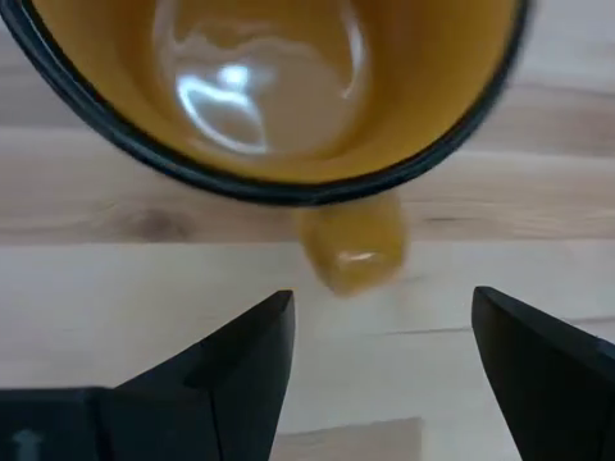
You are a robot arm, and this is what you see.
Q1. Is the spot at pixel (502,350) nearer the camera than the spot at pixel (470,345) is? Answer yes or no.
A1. Yes.

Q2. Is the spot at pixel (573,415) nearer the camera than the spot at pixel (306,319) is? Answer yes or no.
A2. Yes.

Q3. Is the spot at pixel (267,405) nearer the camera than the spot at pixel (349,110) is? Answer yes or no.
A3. Yes.

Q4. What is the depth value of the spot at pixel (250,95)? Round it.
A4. Roughly 0.18 metres.

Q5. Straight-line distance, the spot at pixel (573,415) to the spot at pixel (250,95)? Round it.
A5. Close to 0.16 metres.

